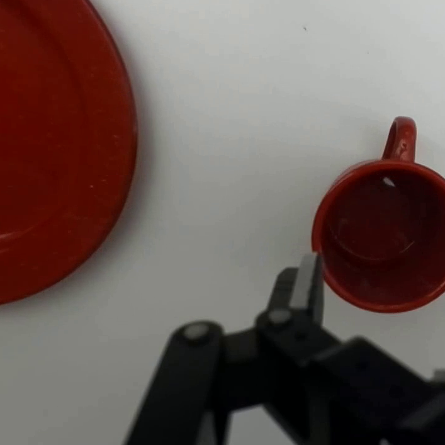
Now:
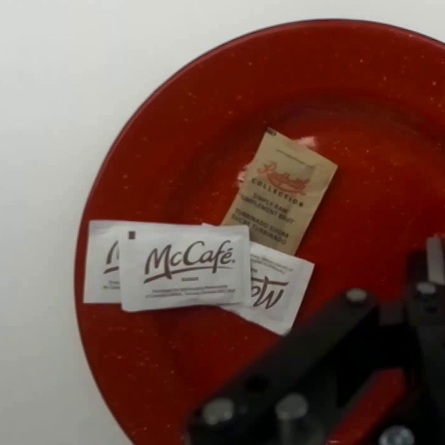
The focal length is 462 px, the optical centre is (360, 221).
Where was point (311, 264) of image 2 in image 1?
out of view
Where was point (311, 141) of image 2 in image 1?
out of view
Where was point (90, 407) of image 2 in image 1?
out of view
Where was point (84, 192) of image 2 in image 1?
out of view
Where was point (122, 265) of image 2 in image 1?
out of view
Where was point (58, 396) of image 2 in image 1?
out of view
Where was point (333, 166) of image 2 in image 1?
out of view
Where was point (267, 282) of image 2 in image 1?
out of view
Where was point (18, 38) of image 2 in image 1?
out of view
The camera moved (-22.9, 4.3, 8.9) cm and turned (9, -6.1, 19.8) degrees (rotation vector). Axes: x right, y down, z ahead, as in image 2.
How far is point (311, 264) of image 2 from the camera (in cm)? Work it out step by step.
Match in image 1: out of view, so can't triangulate
Estimated depth ≈ 24.3 cm
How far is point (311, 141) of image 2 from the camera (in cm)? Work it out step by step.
Match in image 1: out of view, so can't triangulate
Estimated depth ≈ 24.7 cm
